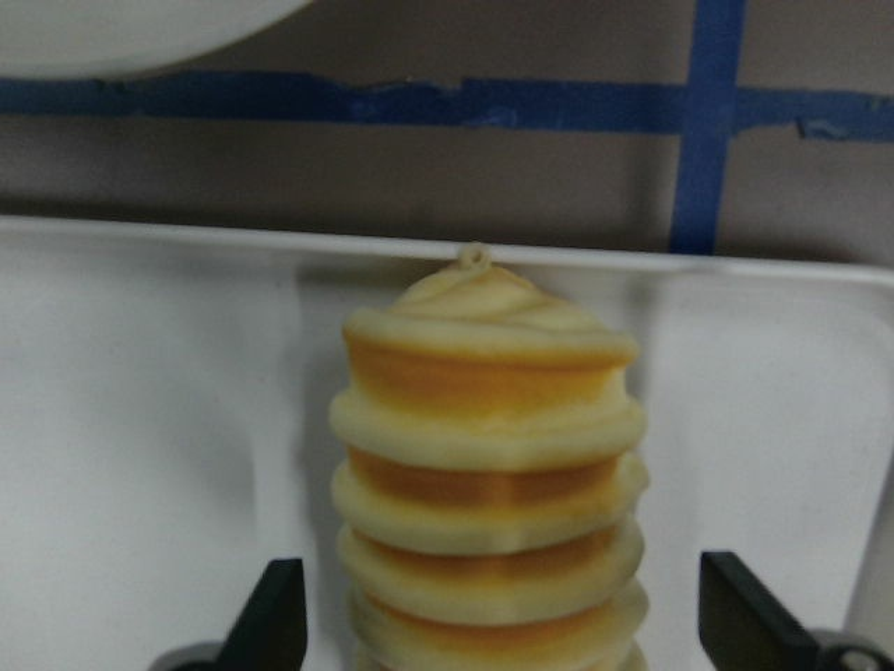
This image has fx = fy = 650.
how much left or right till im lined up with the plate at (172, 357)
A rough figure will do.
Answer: Left by 8 centimetres.
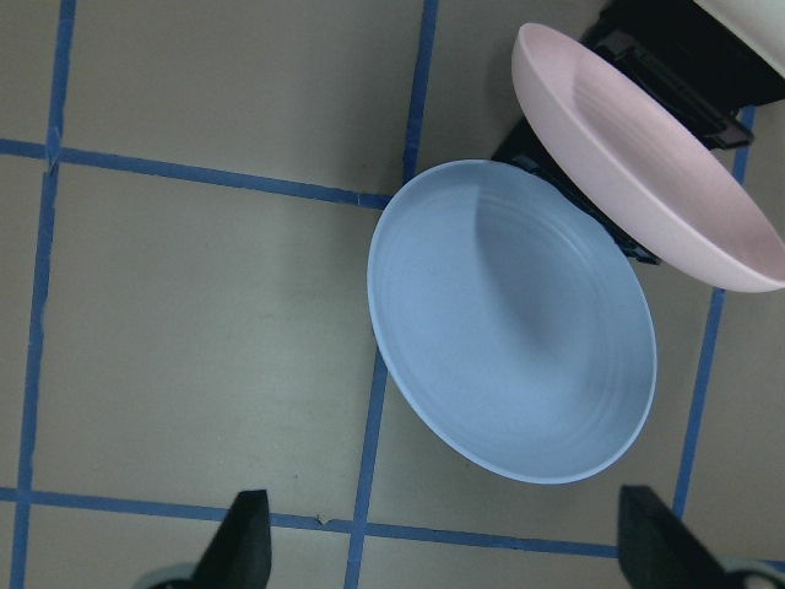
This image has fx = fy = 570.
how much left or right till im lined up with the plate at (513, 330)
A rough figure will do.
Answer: Right by 6 centimetres.
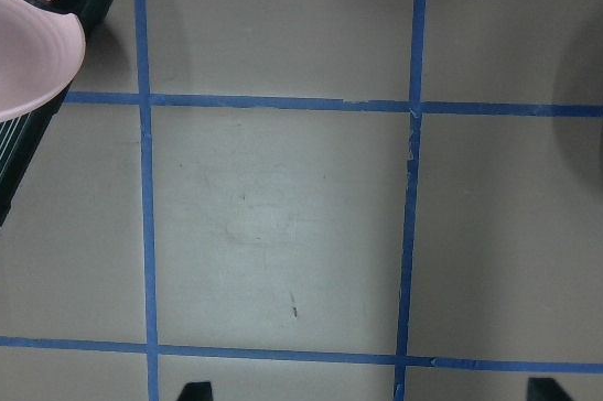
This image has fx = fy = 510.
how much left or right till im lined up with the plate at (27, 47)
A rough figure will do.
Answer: Left by 26 centimetres.
